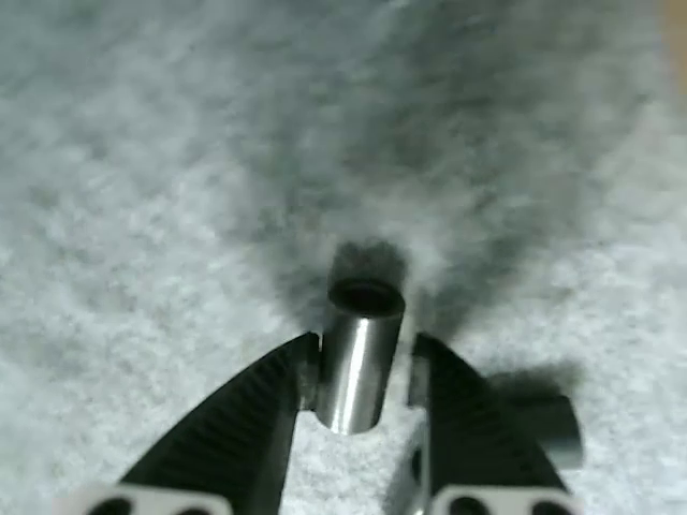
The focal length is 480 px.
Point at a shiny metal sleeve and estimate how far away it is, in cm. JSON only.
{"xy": [361, 364], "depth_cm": 10.3}
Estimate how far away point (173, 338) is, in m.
0.125
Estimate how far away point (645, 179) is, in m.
0.102
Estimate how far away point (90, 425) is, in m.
0.138
